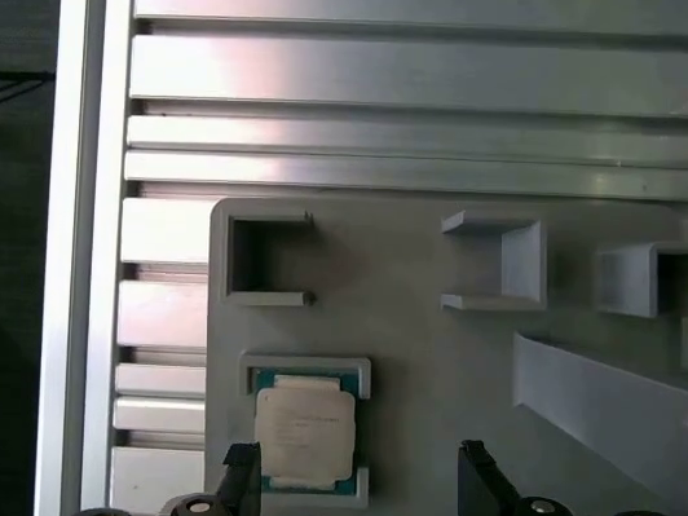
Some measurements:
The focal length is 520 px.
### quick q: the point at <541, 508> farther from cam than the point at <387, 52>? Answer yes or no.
no

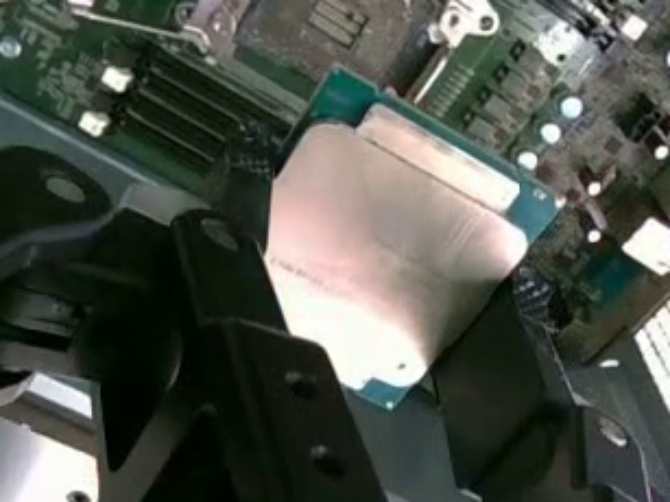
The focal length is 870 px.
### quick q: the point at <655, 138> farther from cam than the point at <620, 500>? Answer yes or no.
yes

